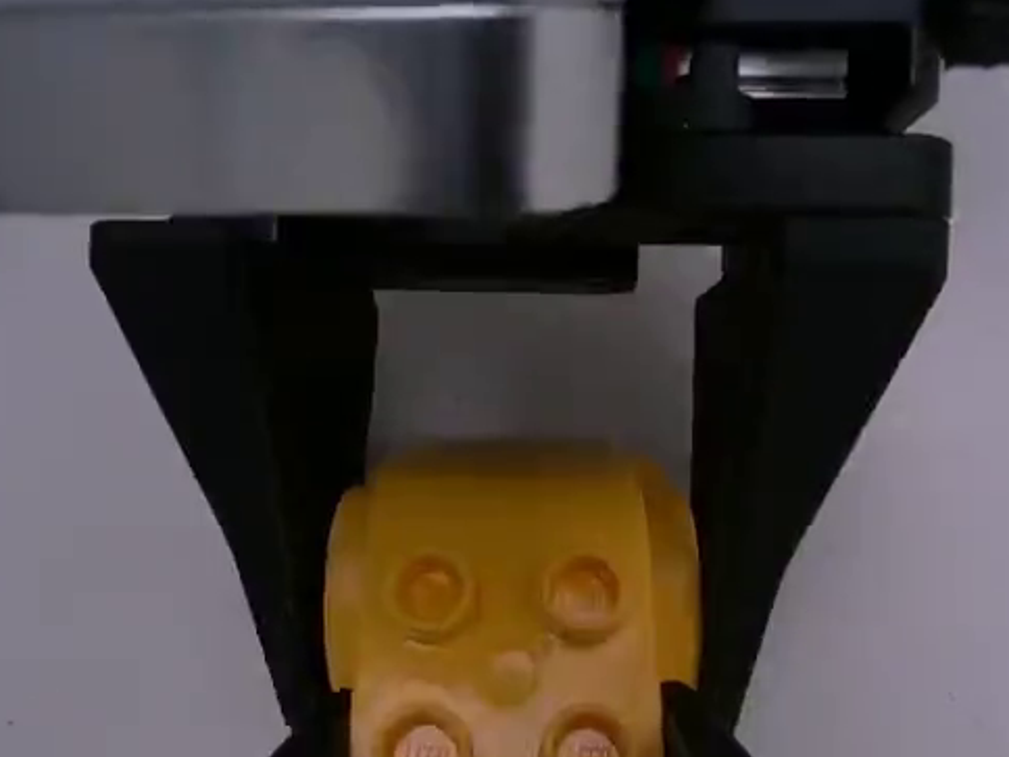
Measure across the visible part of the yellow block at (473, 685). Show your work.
Physical size ≈ 3.5 cm
Edges: (334, 685), (659, 685)
Apparent size = 659 - 334 = 325 px
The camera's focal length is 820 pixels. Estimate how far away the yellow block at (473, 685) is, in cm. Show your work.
Depth = focal length * physical size / apparent size = 820 * 3.5 / 325 = 8.8 cm
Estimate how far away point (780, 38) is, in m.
0.09
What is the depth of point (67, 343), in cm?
18.0
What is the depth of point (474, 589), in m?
0.09
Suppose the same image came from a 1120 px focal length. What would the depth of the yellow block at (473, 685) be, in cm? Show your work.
Depth = focal length * physical size / apparent size = 1120 * 3.5 / 325 = 12.1 cm
